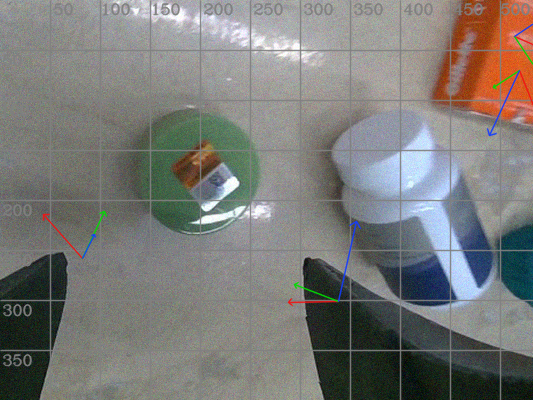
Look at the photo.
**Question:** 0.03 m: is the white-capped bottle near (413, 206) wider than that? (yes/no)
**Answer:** Yes.

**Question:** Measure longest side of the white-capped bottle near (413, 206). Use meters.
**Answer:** 0.093

